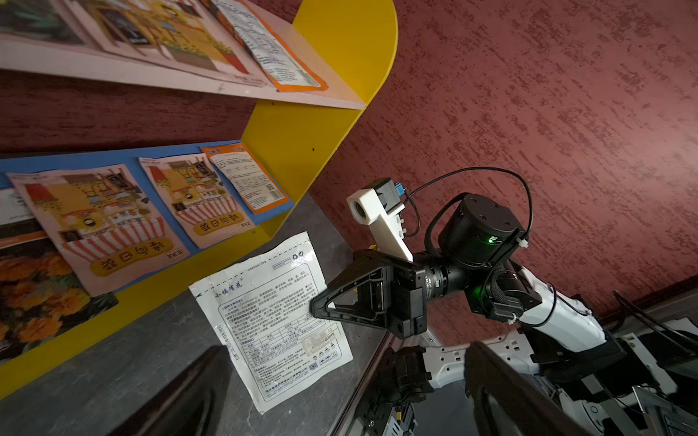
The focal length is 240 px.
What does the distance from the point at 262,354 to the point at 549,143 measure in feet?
2.357

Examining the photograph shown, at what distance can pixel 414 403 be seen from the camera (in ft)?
2.032

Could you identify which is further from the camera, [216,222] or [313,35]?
[313,35]

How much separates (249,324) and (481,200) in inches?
10.60

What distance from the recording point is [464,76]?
631 mm

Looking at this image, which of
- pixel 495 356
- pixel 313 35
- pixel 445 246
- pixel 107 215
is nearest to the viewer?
pixel 495 356

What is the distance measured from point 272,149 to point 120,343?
410 mm

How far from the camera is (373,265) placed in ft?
0.831

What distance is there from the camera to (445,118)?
673 millimetres

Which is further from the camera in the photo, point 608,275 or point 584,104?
point 608,275

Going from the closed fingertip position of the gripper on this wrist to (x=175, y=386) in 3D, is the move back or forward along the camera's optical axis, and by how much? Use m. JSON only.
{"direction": "back", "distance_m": 0.023}

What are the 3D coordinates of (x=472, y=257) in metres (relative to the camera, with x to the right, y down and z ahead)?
(0.137, 0.042, 0.266)

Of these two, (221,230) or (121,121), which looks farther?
(121,121)

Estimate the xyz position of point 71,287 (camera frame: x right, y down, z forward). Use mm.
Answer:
(-291, 71, 259)

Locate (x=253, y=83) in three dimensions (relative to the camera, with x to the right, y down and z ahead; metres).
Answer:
(-0.078, -0.105, 0.206)

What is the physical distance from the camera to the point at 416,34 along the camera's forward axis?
2.166ft

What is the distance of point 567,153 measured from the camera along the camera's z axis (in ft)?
1.864

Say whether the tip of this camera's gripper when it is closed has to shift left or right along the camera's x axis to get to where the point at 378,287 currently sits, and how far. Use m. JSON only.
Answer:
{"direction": "right", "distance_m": 0.033}

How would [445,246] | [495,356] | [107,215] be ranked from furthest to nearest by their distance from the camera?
[107,215], [445,246], [495,356]

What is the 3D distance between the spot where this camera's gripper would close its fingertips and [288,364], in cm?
17.2

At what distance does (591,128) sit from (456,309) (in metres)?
0.554

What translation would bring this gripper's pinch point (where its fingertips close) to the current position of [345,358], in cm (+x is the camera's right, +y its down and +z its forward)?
(-0.1, 9.2, 16.7)

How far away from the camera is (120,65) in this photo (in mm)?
127

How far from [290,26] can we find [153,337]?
542 millimetres

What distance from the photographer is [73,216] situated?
0.297m

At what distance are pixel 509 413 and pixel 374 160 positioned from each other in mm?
768

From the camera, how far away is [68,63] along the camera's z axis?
11.2 cm
